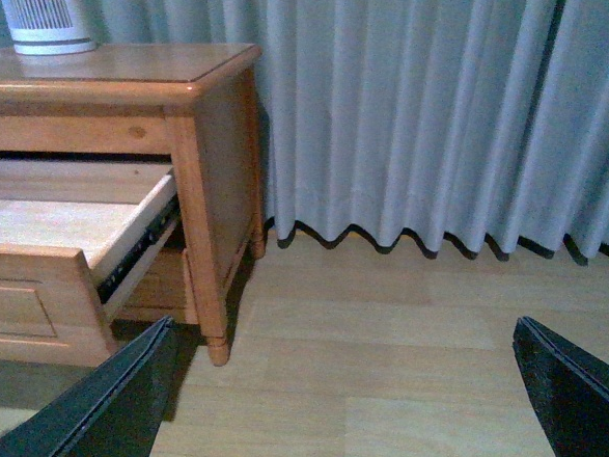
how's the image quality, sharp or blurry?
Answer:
mostly sharp, evenly lit
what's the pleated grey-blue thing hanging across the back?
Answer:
It's a curtain.
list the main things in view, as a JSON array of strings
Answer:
["wooden cabinet", "open drawer", "white ribbed object", "curtain", "floor", "gripper fingers"]
What's the z-distance of point 605,119 from the camera (millimetres)?
Answer:
Point 605,119 sits about 864 mm away.
